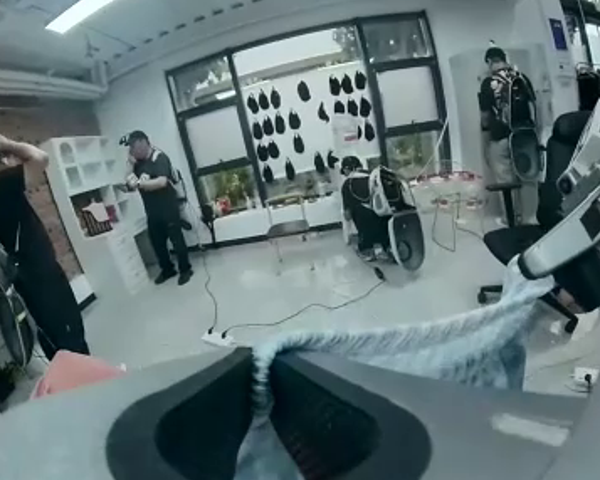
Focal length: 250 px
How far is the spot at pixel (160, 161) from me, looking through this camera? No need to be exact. 7 ft
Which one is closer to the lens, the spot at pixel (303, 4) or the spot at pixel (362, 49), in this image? The spot at pixel (303, 4)
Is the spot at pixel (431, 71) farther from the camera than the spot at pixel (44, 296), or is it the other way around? The spot at pixel (431, 71)
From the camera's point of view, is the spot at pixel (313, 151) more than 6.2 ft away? Yes
